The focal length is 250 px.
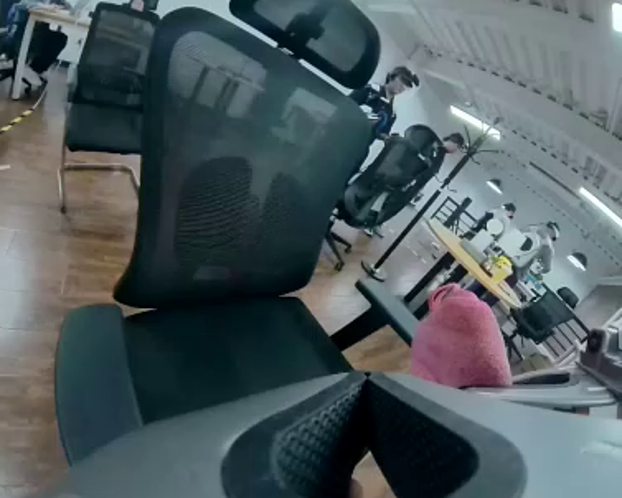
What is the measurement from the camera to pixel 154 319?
45.9cm

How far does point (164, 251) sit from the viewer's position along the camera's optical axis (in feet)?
1.423

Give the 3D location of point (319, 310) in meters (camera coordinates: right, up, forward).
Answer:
(0.043, -0.369, 1.468)

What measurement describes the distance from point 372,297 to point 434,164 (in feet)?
4.359

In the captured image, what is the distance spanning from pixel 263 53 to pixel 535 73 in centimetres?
397.9

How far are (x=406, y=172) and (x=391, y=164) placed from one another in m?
0.122

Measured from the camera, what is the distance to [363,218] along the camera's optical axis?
1.686 m

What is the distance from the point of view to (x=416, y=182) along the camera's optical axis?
61.99 inches

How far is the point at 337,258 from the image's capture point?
6.349 feet

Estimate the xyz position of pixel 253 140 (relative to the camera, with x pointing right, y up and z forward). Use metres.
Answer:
(-0.110, 0.196, 0.445)

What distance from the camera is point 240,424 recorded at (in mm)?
67

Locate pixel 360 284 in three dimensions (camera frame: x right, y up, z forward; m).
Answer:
(0.111, -0.081, 0.555)

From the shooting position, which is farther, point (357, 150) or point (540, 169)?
point (540, 169)

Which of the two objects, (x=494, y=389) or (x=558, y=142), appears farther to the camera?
(x=558, y=142)

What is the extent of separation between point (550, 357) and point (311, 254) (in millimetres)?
3724

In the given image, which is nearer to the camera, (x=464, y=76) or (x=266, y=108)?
(x=266, y=108)

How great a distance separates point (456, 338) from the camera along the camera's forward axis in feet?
0.500

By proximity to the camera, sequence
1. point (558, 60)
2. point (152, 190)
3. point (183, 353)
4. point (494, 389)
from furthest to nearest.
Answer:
point (558, 60) → point (183, 353) → point (152, 190) → point (494, 389)

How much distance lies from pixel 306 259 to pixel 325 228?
9.5 centimetres

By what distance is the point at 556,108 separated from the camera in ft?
7.084

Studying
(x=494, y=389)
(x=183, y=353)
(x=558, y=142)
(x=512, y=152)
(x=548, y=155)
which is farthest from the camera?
(x=512, y=152)

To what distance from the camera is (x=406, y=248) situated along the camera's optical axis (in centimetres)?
320.4

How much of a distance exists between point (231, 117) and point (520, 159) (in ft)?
18.065
